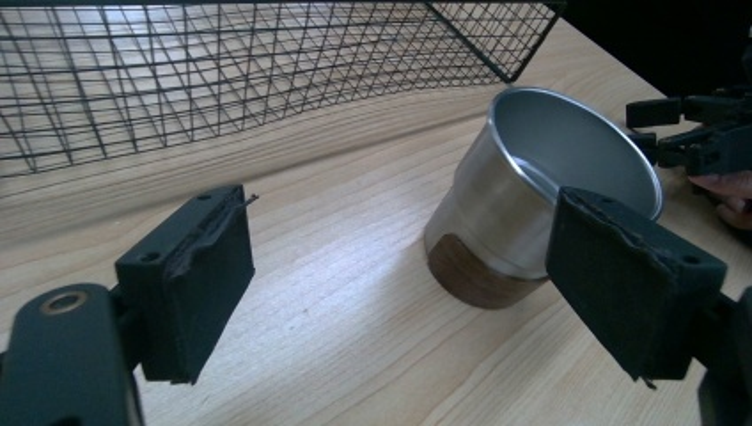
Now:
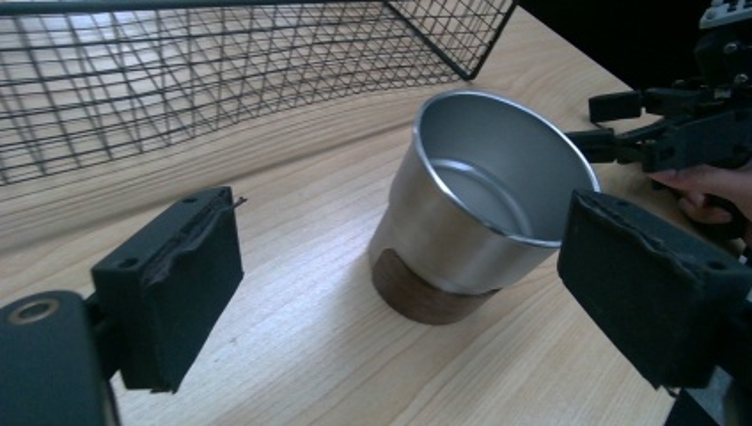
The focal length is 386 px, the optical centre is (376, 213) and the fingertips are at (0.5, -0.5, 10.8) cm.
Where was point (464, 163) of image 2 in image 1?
[520, 158]
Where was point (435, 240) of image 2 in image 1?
[502, 222]
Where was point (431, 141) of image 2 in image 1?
[502, 132]
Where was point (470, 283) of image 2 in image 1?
[529, 266]
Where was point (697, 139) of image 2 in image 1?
[743, 144]
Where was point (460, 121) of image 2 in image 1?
[524, 117]
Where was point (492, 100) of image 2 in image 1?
[556, 98]
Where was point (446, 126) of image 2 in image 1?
[512, 121]
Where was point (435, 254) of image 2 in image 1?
[500, 236]
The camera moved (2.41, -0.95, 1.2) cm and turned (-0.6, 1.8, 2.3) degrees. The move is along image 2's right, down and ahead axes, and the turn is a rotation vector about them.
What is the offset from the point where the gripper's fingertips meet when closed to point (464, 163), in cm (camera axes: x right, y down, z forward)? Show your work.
Same point in image 1: (520, 158)
Lens distortion: small
Without the rotation = (520, 158) rotated by (0.6, -1.8, -2.3) degrees = (504, 149)
Parallax in x = 504 - 464 = 40 px
Pixels from centre = 504 - 376 = 128 px
Depth = (focal length * move right - pixels from centre * move ahead) / parallax = (386 * 2.41 - 128 * 1.2) / 40 = (930.26 - 153.6) / 40 = 776.66 / 40 = 19.4 cm
Right of the camera = (x - centre x) * depth / focal length = (464 - 376) * 19.4 / 386 = 4.4 cm
Down from the camera = (y - centre y) * depth / focal length = (163 - 213) * 19.4 / 386 = -2.5 cm
From the fingertips = (right, down, depth) - fingertips = (4.4, -2.5, 19.4) - (0.5, -0.5, 10.8) = (3.9, -2.0, 8.6) cm
Would the fingertips close on that exact spot? no
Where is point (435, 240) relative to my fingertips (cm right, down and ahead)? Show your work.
Same point in image 1: (502, 222)
Lens distortion: small
Without the rotation = (502, 222) rotated by (0.6, -1.8, -2.3) degrees = (489, 213)
Parallax in x = 489 - 435 = 54 px
Pixels from centre = 489 - 376 = 113 px
Depth = (focal length * move right - pixels from centre * move ahead) / parallax = (386 * 2.41 - 113 * 1.2) / 54 = (930.26 - 135.6) / 54 = 794.66 / 54 = 14.7 cm
Right of the camera = (x - centre x) * depth / focal length = (435 - 376) * 14.7 / 386 = 2.2 cm
Down from the camera = (y - centre y) * depth / focal length = (240 - 213) * 14.7 / 386 = 1.0 cm
From the fingertips = (right, down, depth) - fingertips = (2.2, 1.0, 14.7) - (0.5, -0.5, 10.8) = (1.7, 1.5, 3.9) cm
Would the fingertips close on that exact spot? no
